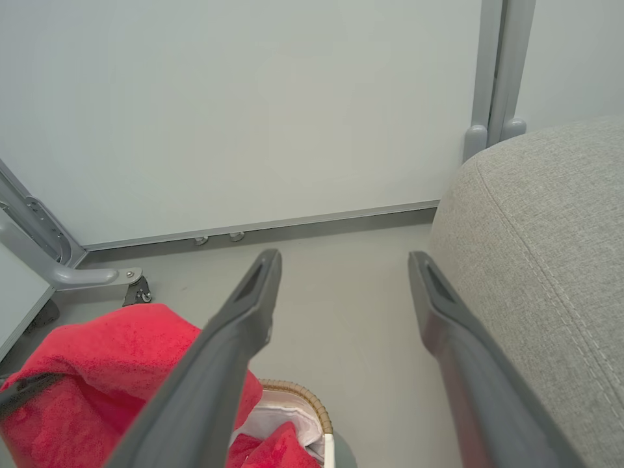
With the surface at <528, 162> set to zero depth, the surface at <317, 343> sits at 294 millimetres.
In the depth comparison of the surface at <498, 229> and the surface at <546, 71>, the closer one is the surface at <498, 229>.
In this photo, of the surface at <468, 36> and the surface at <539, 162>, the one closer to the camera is the surface at <539, 162>.
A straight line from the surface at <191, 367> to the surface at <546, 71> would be 666 millimetres long.
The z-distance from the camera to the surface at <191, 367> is 70 millimetres.
